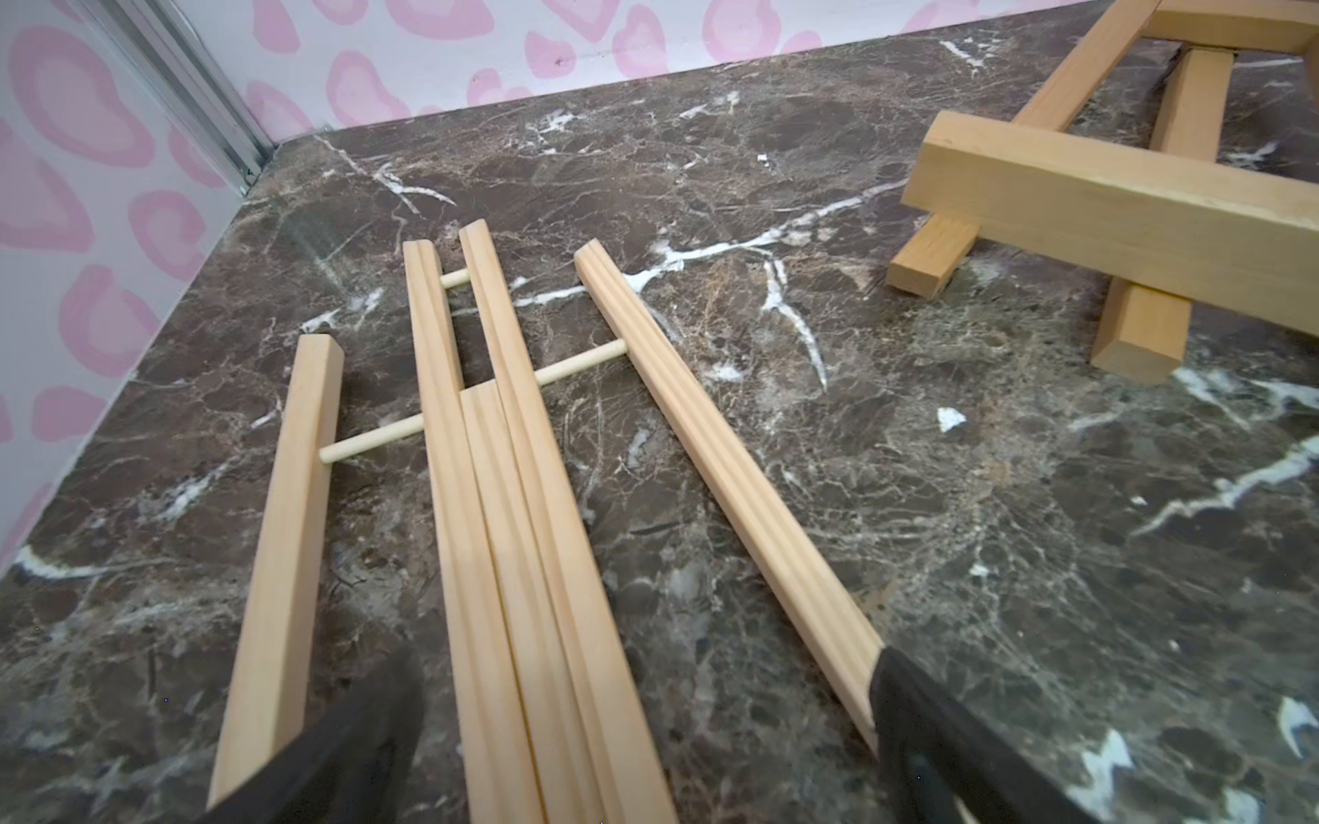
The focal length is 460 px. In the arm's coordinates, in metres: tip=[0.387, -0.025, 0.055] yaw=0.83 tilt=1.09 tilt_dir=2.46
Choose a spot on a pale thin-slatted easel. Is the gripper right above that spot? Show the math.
Pale thin-slatted easel: at (499, 498)
Where the gripper would land: (661, 696)
Offset right in the picture ≈ -0.053 m
Offset up in the picture ≈ 0.053 m
Picture right, in the arm's axes = (cos(yaw), sin(yaw)) = (cos(0.83), sin(0.83)) = (0.675, 0.738)
Picture up, in the arm's axes = (-sin(yaw), cos(yaw)) = (-0.738, 0.675)
Move = offset right × picture right + offset up × picture up = -0.053 × (0.675, 0.738) + 0.053 × (-0.738, 0.675) = (-0.075, -0.003) m
Target = tip + move = (0.387, -0.025) + (-0.075, -0.003) = (0.312, -0.028) m
Distance to move = √((-0.075)² + (-0.003)²) = 0.075 m
Lined up (within 0.02 m)? 0.075 ≥ 0.02, so no
